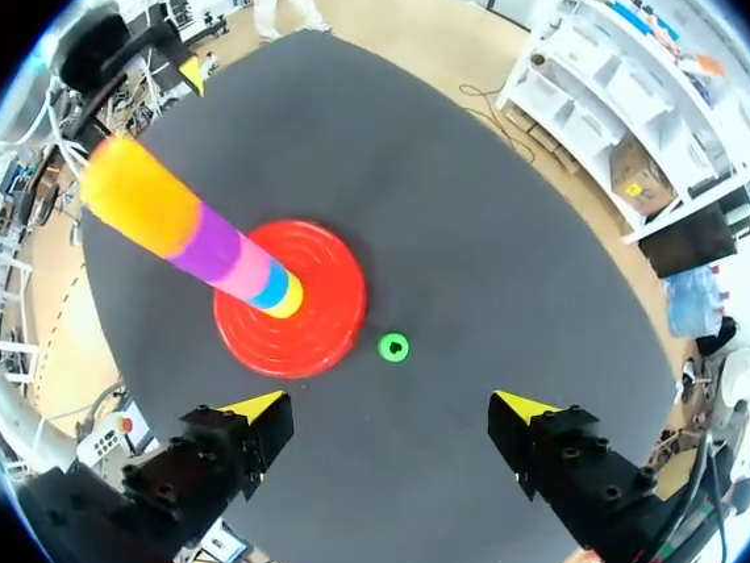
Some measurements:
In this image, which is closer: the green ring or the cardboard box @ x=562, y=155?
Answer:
green ring
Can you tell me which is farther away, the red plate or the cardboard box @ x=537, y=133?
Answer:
cardboard box
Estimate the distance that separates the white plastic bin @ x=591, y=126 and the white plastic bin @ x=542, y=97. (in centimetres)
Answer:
28.8
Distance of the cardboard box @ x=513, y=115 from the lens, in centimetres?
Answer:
118.2
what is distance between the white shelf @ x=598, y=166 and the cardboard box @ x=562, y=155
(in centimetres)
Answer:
20.1
